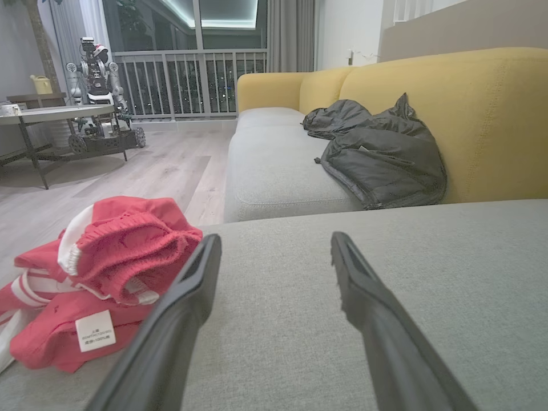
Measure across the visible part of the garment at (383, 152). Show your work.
Actual size ≈ 29.9 cm
Edge pixels: (327, 172), (433, 136)
Size in the image = √((433 - 327)² + (172 - 136)²) = 112 px
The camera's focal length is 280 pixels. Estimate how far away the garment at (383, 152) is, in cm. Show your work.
Depth = focal length × actual size / size in the image = 280 × 29.9 / 112 = 74.8 cm
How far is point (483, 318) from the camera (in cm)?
26.9
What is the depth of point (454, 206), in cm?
53.4
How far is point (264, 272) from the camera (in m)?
0.352
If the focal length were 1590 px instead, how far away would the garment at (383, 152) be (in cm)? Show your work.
Depth = focal length × actual size / size in the image = 1590 × 29.9 / 112 = 424.5 cm
